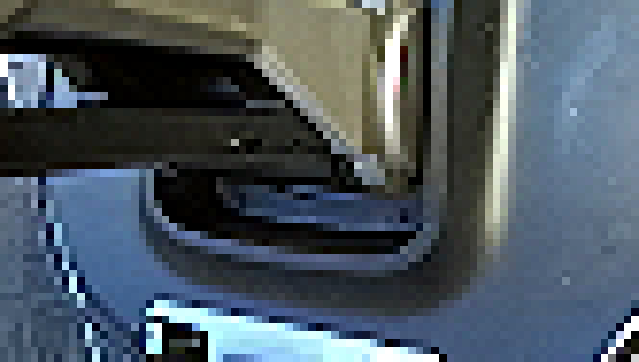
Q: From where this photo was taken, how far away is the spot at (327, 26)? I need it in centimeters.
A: approximately 31.9 centimeters
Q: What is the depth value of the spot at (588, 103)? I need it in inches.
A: approximately 15.2 inches
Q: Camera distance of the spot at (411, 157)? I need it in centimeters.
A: approximately 38.8 centimeters
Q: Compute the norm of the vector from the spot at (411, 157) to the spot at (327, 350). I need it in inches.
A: approximately 5.7 inches
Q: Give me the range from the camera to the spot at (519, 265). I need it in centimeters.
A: approximately 40.4 centimeters
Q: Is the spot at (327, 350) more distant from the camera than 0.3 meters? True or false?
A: true
